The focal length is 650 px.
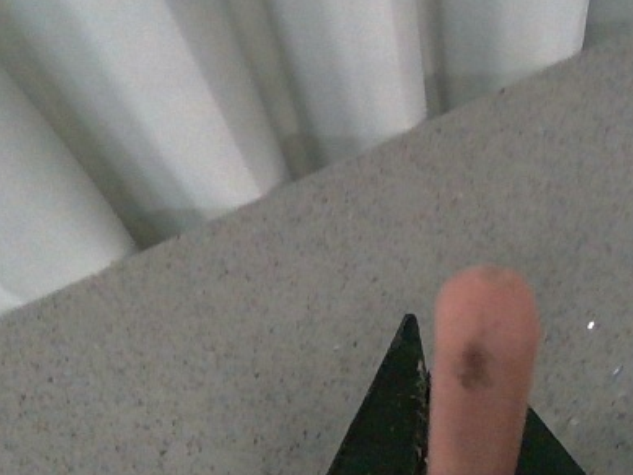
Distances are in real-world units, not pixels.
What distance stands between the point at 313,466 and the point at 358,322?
79 millimetres

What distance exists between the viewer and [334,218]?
0.409 m

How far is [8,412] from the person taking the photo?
38.4 cm

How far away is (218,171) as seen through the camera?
40.7 cm

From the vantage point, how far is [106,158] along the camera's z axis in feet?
1.296

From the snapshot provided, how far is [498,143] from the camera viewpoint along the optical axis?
415 mm

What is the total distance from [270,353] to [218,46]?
171 mm

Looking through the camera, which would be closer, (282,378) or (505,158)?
(282,378)

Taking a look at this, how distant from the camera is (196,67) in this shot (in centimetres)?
33.8

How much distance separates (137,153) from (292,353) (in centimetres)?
15.2

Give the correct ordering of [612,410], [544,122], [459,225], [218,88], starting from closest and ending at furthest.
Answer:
[612,410] < [218,88] < [459,225] < [544,122]

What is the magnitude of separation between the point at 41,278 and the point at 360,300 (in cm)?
19.6

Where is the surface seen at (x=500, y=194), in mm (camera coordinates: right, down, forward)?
(114, -27, 395)

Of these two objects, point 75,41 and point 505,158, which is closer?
point 75,41

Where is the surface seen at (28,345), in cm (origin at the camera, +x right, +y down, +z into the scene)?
(-17.2, 6.4, 40.4)

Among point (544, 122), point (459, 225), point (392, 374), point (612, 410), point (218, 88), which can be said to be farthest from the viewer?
point (544, 122)

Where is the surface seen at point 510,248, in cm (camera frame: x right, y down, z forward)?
(11.4, 0.6, 37.5)

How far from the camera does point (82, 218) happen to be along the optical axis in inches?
15.69

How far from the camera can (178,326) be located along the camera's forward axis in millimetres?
391

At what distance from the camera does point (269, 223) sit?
1.371 feet

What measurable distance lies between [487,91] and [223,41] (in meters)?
0.226

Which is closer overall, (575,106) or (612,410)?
(612,410)

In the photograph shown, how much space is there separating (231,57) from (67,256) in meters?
0.160
